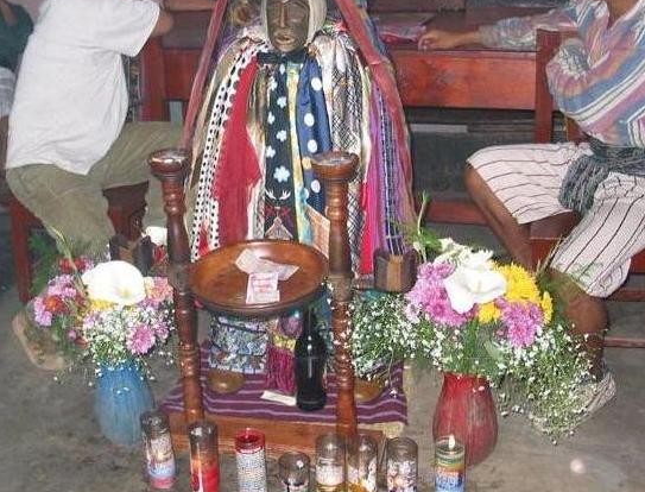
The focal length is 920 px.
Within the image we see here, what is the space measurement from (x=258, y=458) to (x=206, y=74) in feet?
5.26

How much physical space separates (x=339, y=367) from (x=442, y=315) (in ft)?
1.45

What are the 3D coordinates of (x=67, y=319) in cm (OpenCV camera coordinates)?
(-101, 29, 361)

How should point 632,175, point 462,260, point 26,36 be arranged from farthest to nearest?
point 26,36 → point 632,175 → point 462,260

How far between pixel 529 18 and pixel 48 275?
2.57m

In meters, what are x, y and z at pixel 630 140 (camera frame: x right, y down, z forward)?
(1.30, -0.44, 3.96)

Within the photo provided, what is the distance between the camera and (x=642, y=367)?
4.42 meters

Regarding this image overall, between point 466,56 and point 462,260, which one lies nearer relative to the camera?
point 462,260

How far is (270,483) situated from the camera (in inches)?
141

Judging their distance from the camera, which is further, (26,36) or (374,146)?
(26,36)

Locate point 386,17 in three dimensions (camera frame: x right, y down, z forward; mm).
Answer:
(372, -1324, 5329)

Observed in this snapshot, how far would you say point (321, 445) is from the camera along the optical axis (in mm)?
3270

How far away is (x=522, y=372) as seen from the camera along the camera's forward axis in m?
3.41

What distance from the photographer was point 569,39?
4228 mm

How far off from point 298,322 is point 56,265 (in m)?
1.05

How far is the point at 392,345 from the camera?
3562mm

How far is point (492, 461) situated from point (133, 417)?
1452 millimetres

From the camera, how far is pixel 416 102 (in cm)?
462

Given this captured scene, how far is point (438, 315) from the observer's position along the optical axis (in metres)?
3.35

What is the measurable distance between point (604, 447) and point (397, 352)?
958 mm

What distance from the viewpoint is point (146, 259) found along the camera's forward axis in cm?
360

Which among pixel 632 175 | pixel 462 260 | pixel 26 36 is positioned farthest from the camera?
pixel 26 36

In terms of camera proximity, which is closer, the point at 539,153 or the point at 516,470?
the point at 516,470
